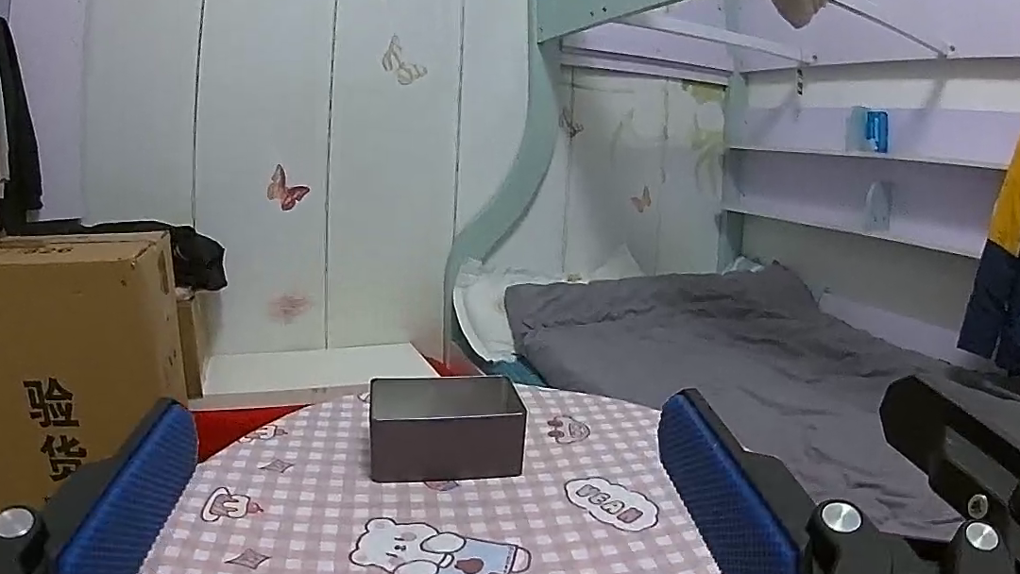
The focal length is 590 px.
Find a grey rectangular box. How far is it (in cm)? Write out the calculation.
Pixel: (442, 429)
Endpoints: (370, 431), (525, 426)
Size in the image = sqrt((525 - 370)**2 + (431 - 426)**2) = 155 px
Physical size ~ 13.9 cm
Depth = focal length * physical size / size in the image = 590 * 13.9 / 155 = 52.9 cm
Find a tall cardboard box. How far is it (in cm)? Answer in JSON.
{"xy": [64, 339], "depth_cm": 88.3}
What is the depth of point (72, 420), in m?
0.905
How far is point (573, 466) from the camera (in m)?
0.524
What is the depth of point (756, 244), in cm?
203.9
